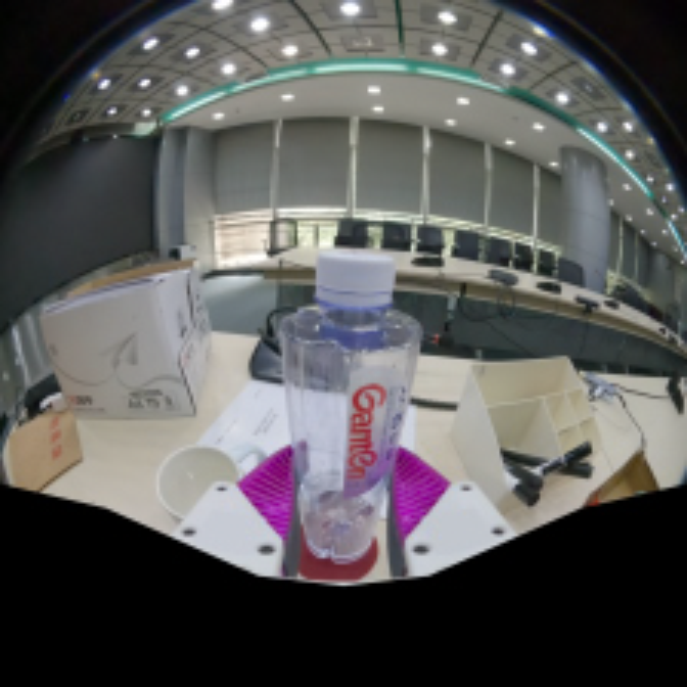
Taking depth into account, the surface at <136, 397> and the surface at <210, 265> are 4.89 m apart.
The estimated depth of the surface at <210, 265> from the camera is 4.41 m.
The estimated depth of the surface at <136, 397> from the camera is 0.32 m.
